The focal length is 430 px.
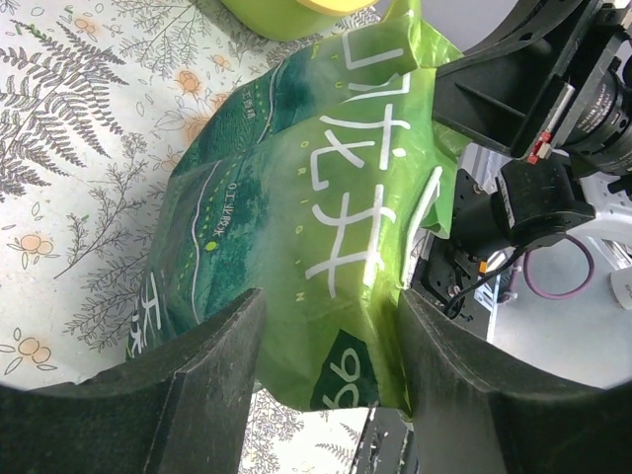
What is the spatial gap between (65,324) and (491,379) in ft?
0.84

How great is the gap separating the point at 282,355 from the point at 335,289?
31 millimetres

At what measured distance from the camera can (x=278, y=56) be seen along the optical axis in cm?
44.1

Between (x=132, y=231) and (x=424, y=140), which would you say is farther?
(x=132, y=231)

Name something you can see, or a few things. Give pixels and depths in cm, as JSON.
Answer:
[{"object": "green bag", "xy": [302, 197], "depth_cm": 17.1}]

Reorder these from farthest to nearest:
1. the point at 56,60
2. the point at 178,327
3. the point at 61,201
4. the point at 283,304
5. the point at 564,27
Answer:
the point at 56,60 > the point at 61,201 > the point at 564,27 > the point at 178,327 > the point at 283,304

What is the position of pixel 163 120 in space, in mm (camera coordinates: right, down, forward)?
(-119, -91, 339)

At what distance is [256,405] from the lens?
11.77 inches

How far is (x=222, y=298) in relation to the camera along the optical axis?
0.580 ft

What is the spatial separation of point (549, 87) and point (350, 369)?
20.8 centimetres

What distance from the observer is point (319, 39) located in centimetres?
49.2

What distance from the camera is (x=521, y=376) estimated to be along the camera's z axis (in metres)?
0.07

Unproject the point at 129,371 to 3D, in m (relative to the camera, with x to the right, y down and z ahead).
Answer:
(-0.034, 0.024, 0.078)

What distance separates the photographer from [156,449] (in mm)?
65

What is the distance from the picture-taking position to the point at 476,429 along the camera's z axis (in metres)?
0.07

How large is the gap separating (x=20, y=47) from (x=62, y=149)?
0.08 meters

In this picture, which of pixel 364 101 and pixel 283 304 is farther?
pixel 364 101

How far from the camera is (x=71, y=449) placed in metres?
0.05
